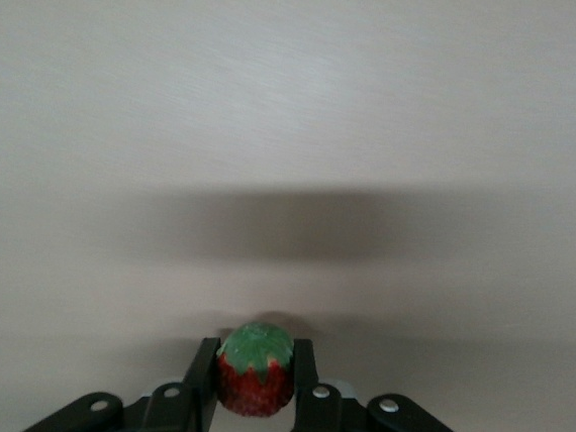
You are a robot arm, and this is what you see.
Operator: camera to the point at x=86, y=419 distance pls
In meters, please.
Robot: 0.10 m.
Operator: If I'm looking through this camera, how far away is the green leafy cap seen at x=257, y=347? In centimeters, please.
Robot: 14 cm.
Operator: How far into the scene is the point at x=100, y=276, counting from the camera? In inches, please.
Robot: 7 in.
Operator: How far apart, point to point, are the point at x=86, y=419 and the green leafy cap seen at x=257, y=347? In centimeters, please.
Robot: 6 cm.
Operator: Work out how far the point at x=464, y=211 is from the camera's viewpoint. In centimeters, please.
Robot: 16 cm.
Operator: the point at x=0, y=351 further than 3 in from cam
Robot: Yep.
